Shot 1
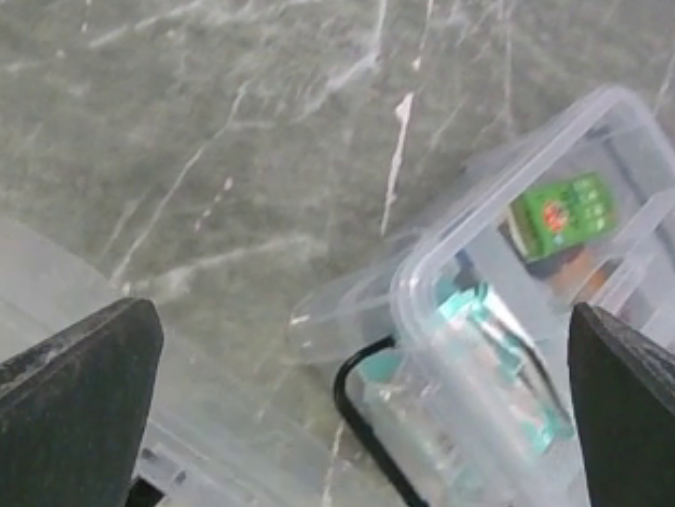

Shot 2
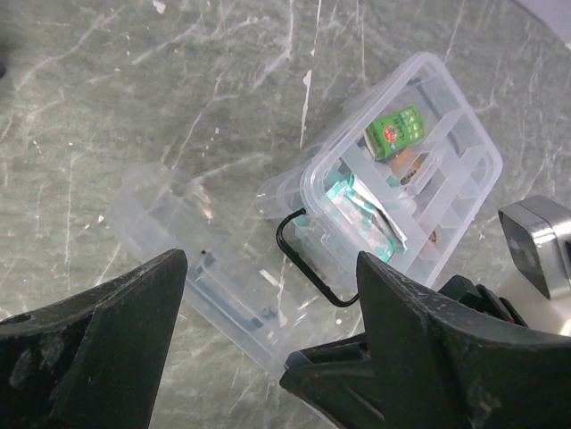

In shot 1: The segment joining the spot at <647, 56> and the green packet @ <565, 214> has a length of 13 inches.
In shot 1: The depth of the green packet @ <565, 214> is 16 inches.
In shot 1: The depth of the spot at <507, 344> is 15 inches.
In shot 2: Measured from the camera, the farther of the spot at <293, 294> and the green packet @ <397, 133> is the spot at <293, 294>.
